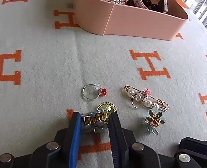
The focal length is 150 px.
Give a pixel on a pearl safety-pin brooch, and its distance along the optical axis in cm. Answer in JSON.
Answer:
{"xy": [143, 99], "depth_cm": 15.1}

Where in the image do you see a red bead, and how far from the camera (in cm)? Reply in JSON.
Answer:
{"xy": [103, 91], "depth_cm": 14.7}

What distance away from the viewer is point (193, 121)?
0.16m

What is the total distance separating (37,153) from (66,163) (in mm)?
17

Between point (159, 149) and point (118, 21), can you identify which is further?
point (118, 21)

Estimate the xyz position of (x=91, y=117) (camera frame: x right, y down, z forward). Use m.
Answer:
(-0.010, 0.029, 0.128)

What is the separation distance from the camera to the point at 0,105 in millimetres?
116

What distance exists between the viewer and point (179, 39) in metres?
0.24

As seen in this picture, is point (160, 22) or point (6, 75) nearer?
point (6, 75)

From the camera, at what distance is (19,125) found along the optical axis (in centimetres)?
11.3

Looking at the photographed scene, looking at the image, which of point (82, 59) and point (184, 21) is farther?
point (184, 21)

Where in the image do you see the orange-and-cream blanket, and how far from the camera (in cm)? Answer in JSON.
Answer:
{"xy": [18, 109], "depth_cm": 11.9}

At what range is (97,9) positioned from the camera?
0.519 ft

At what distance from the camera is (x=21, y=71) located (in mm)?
137

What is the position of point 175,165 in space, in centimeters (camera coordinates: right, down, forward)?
(3.9, 4.4, 6.9)

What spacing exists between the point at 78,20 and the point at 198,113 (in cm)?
19.8

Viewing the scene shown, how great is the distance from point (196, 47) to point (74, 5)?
0.23m

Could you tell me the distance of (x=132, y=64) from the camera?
179mm

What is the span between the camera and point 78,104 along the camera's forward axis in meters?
0.14

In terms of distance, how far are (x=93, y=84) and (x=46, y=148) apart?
0.284 ft

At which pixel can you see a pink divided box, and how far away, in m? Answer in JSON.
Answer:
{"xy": [131, 22], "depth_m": 0.180}
